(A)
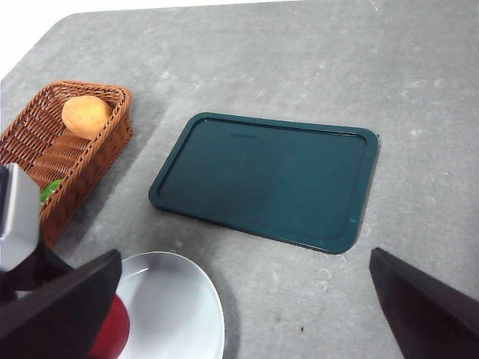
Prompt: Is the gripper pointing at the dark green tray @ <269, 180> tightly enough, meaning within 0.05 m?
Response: no

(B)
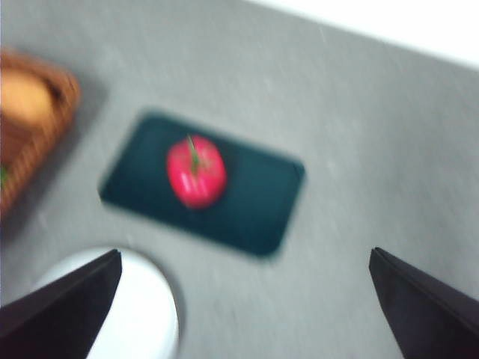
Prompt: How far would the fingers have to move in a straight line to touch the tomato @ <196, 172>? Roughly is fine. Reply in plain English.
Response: The gap between the jaw tips and the tomato @ <196, 172> is about 0.31 m.

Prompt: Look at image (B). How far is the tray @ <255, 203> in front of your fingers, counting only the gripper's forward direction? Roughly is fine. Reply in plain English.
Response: The along-axis distance from the fingertips to the tray @ <255, 203> works out to 0.33 m.

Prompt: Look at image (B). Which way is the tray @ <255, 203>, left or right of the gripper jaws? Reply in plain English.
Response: Relative to the gripper, the tray @ <255, 203> is on the right.

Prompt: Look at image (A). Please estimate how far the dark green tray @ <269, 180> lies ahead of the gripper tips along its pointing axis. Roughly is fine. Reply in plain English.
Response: Only counting the approach direction, the dark green tray @ <269, 180> is forward of the fingertip plane by 0.28 m.

